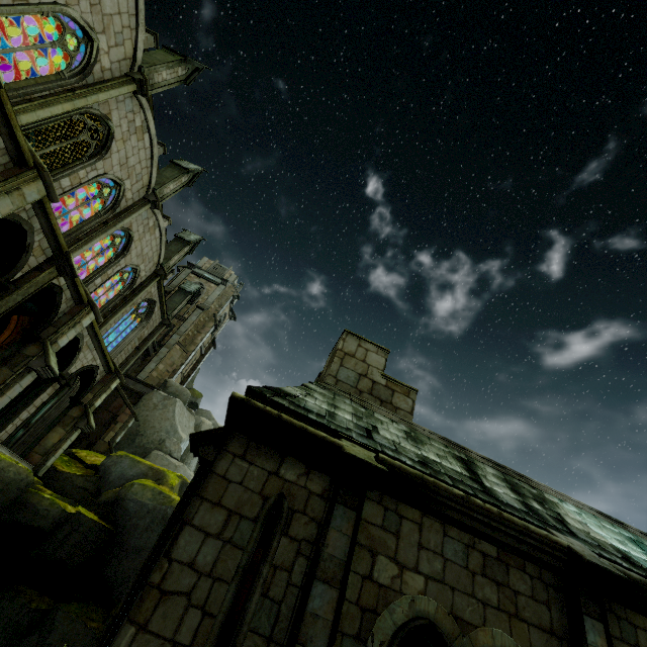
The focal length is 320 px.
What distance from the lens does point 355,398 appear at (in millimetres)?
7211

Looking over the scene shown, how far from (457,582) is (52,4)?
18.3 meters

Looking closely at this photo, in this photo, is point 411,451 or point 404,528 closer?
point 404,528

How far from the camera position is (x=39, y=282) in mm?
10812

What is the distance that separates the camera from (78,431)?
16.2 metres

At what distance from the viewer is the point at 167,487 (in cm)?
1662

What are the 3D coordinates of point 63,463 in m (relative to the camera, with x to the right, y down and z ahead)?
(-13.55, 7.29, 16.84)

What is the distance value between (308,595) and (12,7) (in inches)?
647

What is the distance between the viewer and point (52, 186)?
30.6 feet

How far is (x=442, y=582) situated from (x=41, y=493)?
14472 millimetres

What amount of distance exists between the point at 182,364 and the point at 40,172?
2326cm

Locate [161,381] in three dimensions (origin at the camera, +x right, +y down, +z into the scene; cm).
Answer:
(-1428, 512, 2847)

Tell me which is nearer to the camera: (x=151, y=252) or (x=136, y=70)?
(x=136, y=70)

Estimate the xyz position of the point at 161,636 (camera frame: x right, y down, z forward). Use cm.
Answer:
(-169, 326, 337)

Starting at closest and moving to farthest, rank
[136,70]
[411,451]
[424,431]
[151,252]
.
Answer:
[411,451], [424,431], [136,70], [151,252]

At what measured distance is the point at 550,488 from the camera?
739cm

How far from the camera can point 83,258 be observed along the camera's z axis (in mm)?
23438

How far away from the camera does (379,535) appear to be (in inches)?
174

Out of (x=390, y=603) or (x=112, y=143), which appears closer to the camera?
(x=390, y=603)

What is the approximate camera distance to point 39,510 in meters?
11.6

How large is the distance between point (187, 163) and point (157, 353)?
16124mm

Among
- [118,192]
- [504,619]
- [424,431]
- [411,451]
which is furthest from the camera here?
[118,192]

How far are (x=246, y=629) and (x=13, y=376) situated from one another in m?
12.5
